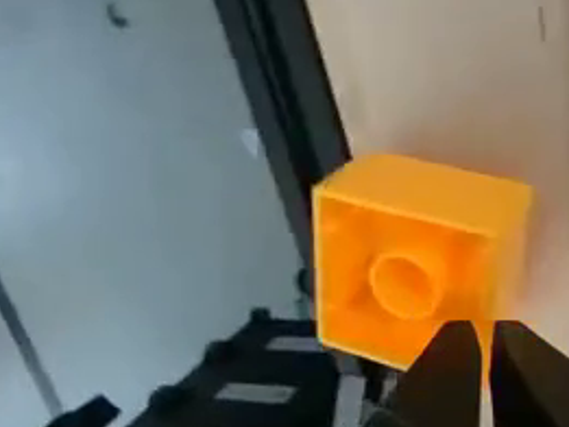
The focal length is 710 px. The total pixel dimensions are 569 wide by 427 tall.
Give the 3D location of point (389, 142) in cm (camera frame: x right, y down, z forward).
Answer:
(2.1, -1.4, 13.8)

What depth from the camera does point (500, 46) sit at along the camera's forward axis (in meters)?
0.117

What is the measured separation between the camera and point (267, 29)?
0.142 meters

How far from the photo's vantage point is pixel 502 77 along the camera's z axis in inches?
4.67

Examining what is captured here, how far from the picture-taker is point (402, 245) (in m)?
0.118

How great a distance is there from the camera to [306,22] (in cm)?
13.6

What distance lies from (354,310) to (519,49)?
54 millimetres

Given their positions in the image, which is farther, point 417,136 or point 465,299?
point 417,136

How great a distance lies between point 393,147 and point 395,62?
1.7cm

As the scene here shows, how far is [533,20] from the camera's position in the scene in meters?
0.112

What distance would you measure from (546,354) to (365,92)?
0.219 ft

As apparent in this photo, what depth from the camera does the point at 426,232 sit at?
4.56 inches

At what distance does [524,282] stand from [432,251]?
0.029 m

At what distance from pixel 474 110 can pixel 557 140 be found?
0.63 inches

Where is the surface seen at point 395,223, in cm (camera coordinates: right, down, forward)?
(1.9, 0.2, 11.9)

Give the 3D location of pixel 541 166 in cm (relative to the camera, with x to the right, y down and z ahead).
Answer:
(4.6, -0.9, 12.1)

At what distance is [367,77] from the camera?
13.5 cm

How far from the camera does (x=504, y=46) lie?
116mm
